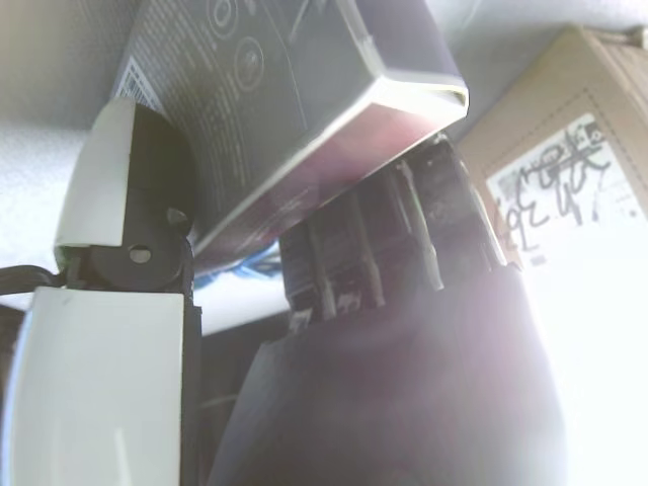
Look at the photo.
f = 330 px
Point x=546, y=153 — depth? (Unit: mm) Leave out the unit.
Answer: 210
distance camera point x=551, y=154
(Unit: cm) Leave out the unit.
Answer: 20.8
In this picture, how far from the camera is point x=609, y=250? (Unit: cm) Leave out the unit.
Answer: 19.3
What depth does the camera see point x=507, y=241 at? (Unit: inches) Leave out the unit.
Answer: 9.7
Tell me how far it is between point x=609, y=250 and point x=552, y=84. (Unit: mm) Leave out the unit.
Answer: 103
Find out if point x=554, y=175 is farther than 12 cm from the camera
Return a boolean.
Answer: True
